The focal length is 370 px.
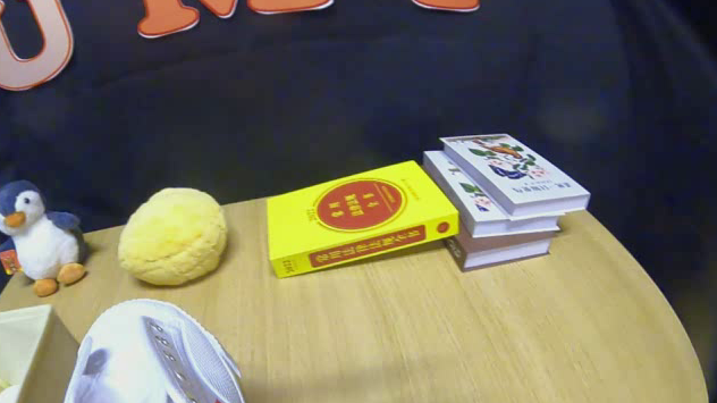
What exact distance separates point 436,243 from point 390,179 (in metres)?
0.138

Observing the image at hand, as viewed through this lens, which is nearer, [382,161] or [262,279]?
[262,279]

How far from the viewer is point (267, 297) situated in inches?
17.60

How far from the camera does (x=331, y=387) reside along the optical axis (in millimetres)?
335

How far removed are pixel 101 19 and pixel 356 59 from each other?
1.574ft

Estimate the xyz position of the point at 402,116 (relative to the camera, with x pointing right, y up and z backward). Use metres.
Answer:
(0.093, 0.189, -0.715)

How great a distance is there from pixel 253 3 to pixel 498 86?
0.491 m

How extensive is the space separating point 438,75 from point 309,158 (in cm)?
32.5

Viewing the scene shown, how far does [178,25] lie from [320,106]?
0.312 metres

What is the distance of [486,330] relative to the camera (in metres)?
0.401

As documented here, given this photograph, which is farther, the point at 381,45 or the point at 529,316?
the point at 381,45

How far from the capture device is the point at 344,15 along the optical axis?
23.54 inches

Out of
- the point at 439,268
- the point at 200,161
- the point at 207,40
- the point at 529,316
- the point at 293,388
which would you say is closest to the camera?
the point at 293,388

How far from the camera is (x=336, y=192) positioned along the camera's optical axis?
1.946 ft

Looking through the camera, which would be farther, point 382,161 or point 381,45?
point 382,161

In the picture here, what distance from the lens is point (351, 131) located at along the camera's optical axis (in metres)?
0.717

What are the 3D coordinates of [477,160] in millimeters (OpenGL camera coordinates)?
(203, 83, -607)

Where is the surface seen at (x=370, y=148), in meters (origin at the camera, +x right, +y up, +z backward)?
(0.028, 0.121, -0.742)

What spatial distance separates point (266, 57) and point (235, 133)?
182mm

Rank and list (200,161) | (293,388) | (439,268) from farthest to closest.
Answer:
(200,161) > (439,268) > (293,388)

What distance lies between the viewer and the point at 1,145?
577 millimetres

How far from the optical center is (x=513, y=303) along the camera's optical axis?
0.438 m

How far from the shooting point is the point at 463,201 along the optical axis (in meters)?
0.535
